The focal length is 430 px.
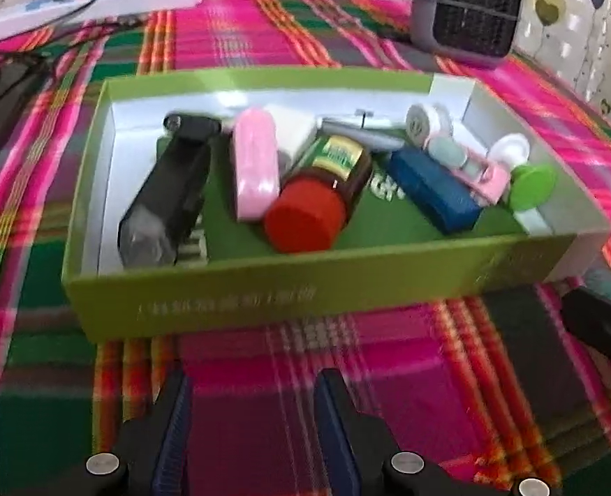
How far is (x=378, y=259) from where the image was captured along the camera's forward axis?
138 millimetres

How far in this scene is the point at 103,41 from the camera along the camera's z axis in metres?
0.337

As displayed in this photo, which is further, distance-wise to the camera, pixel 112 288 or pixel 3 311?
pixel 3 311

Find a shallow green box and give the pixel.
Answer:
[223, 301]

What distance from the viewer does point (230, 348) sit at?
0.475ft

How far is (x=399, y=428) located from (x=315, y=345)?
0.138 ft

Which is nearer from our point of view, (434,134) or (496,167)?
(496,167)

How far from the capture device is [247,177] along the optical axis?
170 mm

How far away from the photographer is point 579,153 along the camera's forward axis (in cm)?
30.1

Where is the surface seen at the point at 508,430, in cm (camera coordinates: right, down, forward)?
(7.7, 6.5, 13.6)

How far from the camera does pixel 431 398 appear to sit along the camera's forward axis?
14.2 cm

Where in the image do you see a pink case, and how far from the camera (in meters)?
(256, 167), 0.170 meters

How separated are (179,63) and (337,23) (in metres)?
0.208

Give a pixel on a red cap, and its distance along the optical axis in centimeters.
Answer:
(311, 193), 16.0 centimeters

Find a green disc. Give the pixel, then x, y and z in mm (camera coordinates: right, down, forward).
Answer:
(533, 186), at (125, -34, 210)

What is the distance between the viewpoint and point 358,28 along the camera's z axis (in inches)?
16.50

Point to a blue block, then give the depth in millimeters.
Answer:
[435, 190], 197 millimeters

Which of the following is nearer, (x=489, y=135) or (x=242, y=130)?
(x=242, y=130)

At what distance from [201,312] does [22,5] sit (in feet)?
1.646

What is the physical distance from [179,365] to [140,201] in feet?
0.198

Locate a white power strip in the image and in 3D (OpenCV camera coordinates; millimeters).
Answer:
(90, 4), at (-227, -276, 378)

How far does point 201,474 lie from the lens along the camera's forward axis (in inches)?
4.46

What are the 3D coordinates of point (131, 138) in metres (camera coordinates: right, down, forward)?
(-0.096, -0.063, 0.222)
